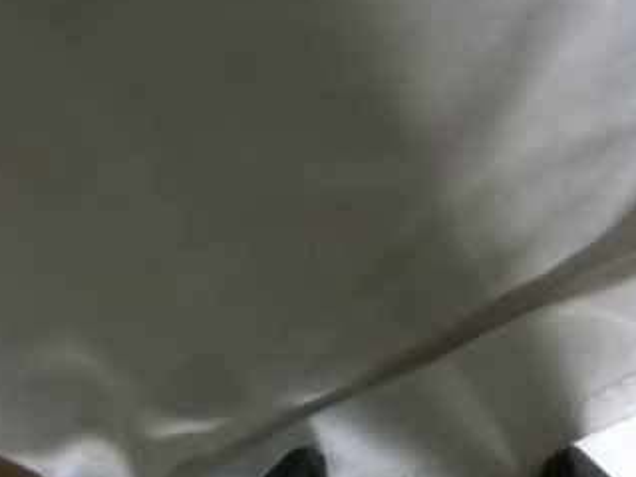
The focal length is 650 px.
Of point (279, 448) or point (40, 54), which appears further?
point (279, 448)

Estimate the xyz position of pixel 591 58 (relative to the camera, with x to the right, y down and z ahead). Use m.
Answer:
(0.036, -0.024, 0.080)

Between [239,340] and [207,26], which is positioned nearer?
[207,26]

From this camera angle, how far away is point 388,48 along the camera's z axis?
0.08 metres

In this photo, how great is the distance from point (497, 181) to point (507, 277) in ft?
0.05

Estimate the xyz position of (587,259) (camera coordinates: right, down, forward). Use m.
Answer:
(0.041, 0.003, 0.093)

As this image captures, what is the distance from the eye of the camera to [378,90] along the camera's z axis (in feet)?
0.27

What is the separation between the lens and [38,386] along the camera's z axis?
108mm

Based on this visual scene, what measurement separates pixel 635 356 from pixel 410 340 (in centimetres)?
3.8

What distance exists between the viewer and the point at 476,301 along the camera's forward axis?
0.10 metres

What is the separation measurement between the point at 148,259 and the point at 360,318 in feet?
0.10

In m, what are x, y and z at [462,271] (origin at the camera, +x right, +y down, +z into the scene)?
(0.022, 0.005, 0.095)

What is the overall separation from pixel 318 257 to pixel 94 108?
3.4 cm

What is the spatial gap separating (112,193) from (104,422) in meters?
0.04

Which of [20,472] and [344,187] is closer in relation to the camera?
[344,187]

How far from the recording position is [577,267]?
9.4 cm

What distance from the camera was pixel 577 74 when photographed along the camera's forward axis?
8.1 cm

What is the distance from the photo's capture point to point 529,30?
7.8 centimetres

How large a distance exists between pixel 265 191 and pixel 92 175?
0.87 inches

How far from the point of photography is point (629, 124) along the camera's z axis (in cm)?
8.4

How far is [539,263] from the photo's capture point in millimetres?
94
